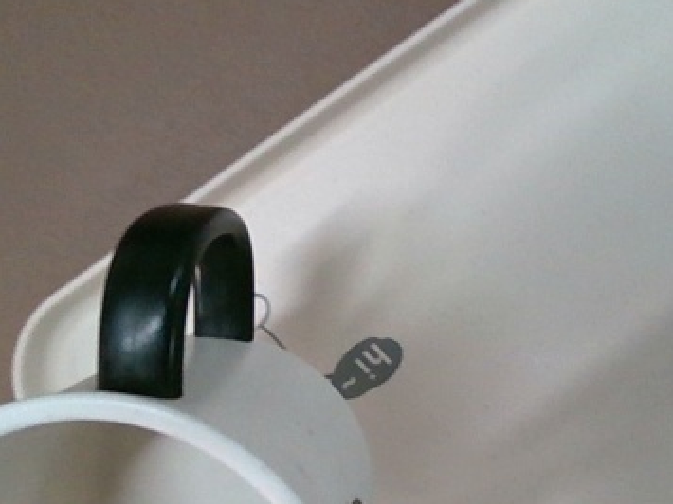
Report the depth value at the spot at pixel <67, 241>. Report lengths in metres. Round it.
0.26
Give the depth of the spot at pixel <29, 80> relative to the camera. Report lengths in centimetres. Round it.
26
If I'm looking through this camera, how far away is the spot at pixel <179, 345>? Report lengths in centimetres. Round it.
14
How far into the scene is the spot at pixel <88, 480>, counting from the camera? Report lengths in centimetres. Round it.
19
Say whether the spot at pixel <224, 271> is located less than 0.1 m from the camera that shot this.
No
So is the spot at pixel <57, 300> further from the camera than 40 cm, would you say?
No
